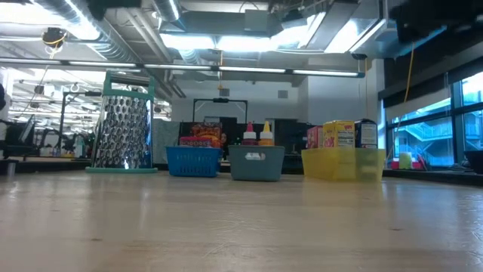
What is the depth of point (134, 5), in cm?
44.6
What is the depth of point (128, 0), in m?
0.43
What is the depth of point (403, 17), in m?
0.30
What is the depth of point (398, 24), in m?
0.40
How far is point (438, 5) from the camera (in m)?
0.29
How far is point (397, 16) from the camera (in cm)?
30.2
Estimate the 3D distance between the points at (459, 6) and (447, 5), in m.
0.01
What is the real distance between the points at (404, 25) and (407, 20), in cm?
10.1
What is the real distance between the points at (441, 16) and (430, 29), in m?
0.04
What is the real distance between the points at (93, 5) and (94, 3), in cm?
0.5
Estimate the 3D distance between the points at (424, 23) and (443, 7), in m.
0.02
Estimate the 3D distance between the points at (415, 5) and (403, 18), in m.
0.02
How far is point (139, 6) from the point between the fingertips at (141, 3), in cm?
0.6
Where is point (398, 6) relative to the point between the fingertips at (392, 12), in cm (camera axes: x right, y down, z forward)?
0.5, -0.4, -0.6
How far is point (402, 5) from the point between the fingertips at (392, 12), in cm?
1.2
